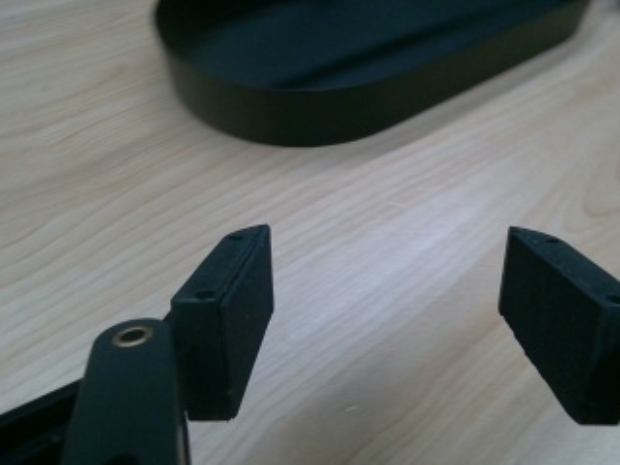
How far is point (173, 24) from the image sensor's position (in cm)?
23.6

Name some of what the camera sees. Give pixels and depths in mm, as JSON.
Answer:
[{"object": "tray", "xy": [324, 107], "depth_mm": 183}]

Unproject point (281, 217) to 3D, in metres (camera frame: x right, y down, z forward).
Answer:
(-0.011, -0.006, 0.175)

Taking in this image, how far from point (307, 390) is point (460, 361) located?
0.167 ft

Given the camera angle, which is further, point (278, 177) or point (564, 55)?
point (564, 55)

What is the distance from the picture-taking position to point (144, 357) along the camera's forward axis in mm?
63

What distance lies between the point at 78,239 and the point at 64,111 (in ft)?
0.29

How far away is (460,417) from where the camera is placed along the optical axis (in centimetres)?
12.4

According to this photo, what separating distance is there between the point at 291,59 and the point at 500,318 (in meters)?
0.18

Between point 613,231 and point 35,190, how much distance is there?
0.24 meters

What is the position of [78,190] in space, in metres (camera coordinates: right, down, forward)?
(-0.098, -0.018, 0.187)

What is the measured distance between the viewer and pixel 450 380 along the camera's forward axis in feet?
0.43

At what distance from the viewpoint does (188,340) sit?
0.231 feet

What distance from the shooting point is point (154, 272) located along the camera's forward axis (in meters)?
0.16

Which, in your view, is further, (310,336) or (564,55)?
(564,55)

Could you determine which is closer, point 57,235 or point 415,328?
point 415,328

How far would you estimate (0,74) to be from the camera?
0.24 metres

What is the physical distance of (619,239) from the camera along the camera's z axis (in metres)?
0.16
